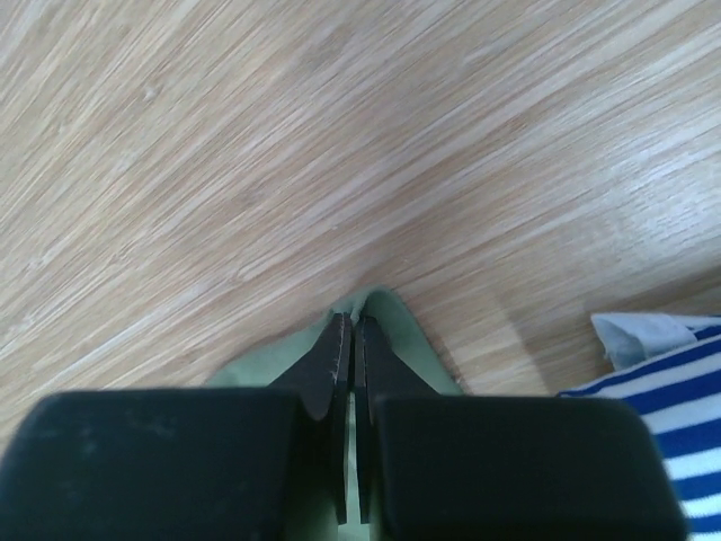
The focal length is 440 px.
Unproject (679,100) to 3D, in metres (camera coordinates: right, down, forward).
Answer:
(0.080, -0.042, 0.109)

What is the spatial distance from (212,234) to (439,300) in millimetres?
89

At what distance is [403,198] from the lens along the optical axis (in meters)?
0.14

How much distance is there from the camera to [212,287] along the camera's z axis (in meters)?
0.18

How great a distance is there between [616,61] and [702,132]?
28 millimetres

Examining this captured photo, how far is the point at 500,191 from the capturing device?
130 millimetres

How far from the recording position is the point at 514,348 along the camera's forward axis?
0.14 metres

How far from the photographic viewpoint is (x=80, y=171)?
0.18 metres

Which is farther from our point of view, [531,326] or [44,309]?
[44,309]

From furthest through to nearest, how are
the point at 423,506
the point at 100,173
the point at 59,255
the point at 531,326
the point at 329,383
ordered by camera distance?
1. the point at 59,255
2. the point at 100,173
3. the point at 531,326
4. the point at 329,383
5. the point at 423,506

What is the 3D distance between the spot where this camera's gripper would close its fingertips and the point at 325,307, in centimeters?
1.7

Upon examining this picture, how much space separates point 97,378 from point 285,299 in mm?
122

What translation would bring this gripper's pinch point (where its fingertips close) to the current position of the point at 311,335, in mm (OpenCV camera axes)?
(-16, 7, 17)

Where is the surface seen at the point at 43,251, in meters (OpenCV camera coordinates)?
(-0.148, -0.008, 0.202)

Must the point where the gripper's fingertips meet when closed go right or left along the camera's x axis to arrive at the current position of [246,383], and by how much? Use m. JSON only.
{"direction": "left", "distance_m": 0.046}

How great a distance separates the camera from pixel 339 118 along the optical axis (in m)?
0.14

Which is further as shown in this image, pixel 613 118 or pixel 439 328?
pixel 439 328

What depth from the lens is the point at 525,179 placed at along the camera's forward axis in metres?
0.13

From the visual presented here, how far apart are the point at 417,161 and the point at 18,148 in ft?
0.57

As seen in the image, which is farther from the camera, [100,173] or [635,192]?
[100,173]

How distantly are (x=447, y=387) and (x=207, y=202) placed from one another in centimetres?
11.0

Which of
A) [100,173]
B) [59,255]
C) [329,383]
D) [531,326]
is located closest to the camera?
[329,383]

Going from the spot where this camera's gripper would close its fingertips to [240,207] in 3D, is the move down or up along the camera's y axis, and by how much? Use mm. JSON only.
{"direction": "up", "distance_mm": 41}

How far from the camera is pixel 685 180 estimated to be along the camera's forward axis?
0.11 metres

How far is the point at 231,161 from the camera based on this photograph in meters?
0.16

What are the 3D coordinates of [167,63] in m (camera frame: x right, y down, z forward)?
(-0.068, -0.072, 0.153)

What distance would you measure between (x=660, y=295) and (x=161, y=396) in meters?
0.13
